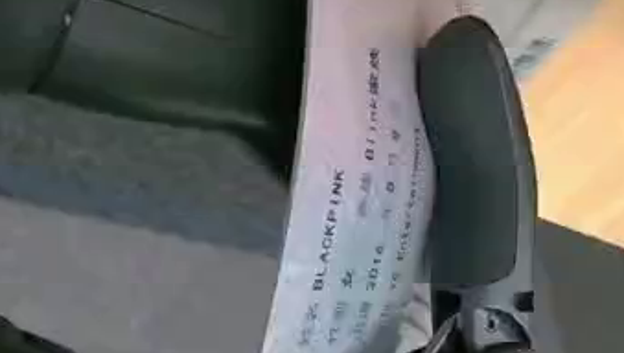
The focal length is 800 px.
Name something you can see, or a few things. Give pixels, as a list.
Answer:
- card (356, 135)

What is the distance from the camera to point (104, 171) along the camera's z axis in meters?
1.461

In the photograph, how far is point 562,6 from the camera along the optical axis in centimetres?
18.4

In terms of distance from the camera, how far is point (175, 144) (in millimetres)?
1423

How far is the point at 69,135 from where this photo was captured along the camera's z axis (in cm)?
137.2
